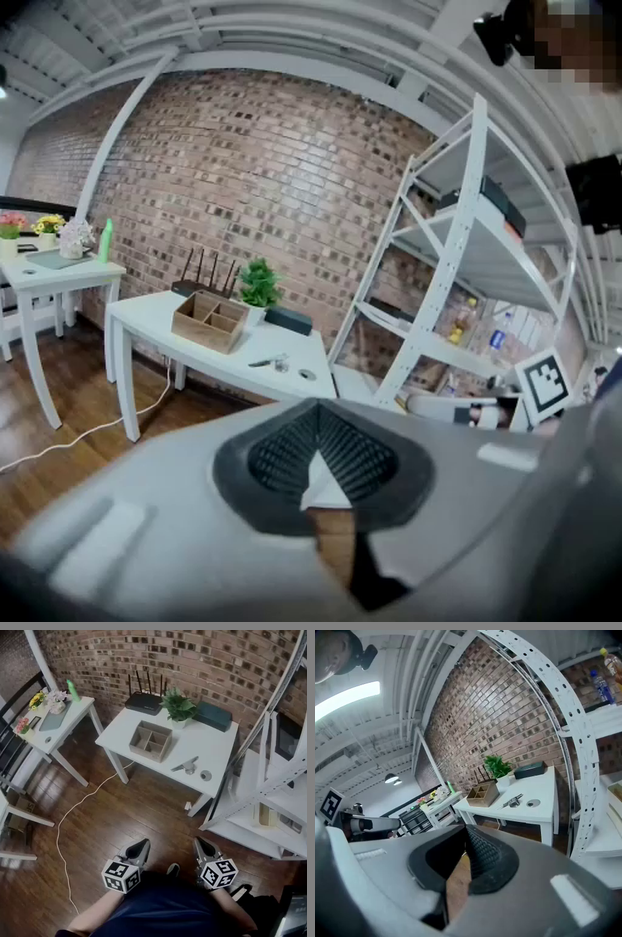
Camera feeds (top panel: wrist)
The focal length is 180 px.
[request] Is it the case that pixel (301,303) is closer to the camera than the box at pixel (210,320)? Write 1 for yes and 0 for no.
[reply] 0
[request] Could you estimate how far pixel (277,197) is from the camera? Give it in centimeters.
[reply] 90.4 cm
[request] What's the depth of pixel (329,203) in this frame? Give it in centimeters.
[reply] 92.4 cm
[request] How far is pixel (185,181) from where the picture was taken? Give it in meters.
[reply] 0.839 m
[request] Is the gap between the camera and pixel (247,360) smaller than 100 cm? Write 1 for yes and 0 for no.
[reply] 1
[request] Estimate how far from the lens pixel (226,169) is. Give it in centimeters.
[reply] 84.6 cm
